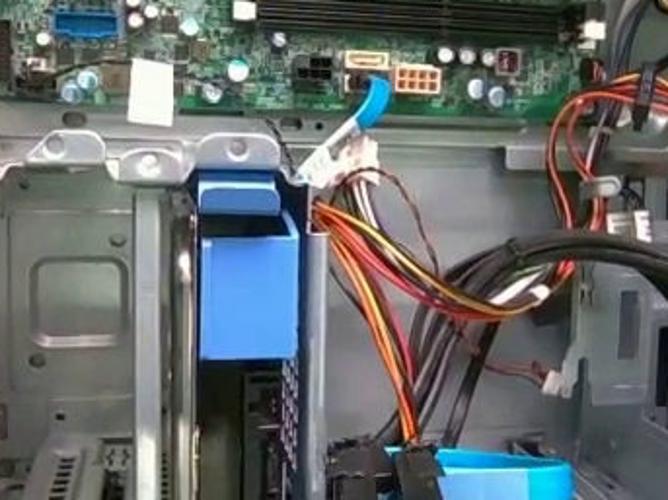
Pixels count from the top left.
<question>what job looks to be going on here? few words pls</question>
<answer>Working inside an open computer</answer>
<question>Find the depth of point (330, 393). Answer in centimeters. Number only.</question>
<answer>34.6</answer>
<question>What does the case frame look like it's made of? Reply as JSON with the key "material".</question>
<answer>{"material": "metal"}</answer>
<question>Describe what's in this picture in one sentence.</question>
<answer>The inside of an open desktop computer case, with a green circuit board along the top, a blue plastic part in a metal bay, and bundles of colored and black cables on the right.</answer>
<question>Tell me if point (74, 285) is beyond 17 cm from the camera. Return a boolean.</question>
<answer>True</answer>
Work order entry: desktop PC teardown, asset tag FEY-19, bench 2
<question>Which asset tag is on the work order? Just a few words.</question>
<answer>FEY-19</answer>
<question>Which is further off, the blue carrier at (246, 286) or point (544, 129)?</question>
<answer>point (544, 129)</answer>
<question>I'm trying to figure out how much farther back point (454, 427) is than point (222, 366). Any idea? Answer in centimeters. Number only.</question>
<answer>17.0</answer>
